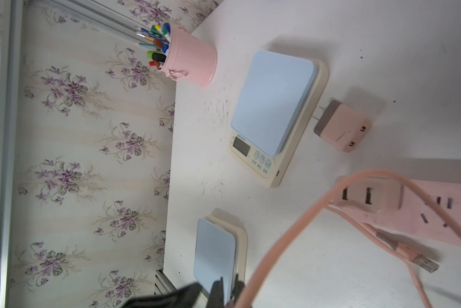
For the loose pink adapter at pixel [344, 126], is its width over 0.027 m? Reply YES or NO.

YES

Who's closer to the camera, the loose pink adapter at pixel [344, 126] or the plugged-in adapter at pixel [375, 194]?

the plugged-in adapter

How far from the camera would you say the electronic scale at pixel [273, 102] is?

0.30 m

The electronic scale at pixel [273, 102] is how far from the plugged-in adapter at pixel [375, 194]?

0.18 m

